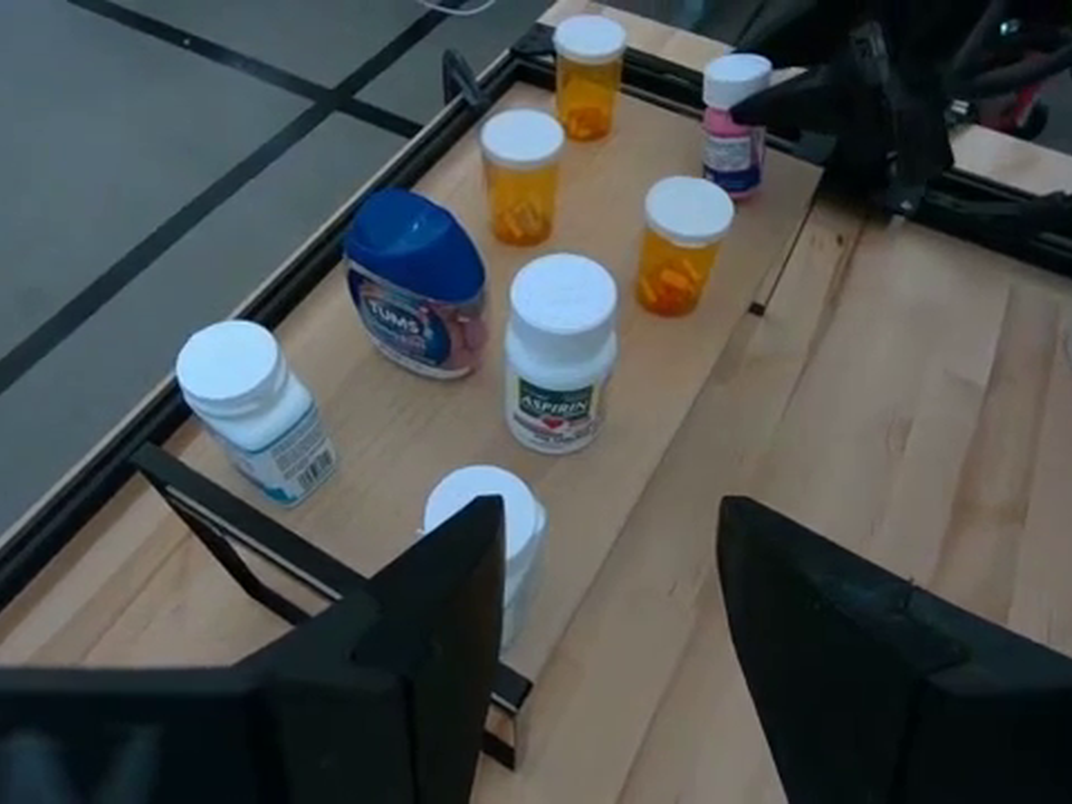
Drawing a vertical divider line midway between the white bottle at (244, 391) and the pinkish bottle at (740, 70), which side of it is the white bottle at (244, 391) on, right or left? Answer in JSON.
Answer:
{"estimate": "left"}
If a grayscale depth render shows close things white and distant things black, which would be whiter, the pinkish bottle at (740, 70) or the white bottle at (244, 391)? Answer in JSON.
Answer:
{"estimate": "the white bottle"}
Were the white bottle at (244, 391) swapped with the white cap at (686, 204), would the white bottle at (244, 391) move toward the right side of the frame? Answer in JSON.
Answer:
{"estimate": "yes"}
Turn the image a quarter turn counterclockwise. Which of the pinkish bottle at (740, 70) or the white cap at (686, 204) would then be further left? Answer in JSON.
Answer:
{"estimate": "the pinkish bottle"}
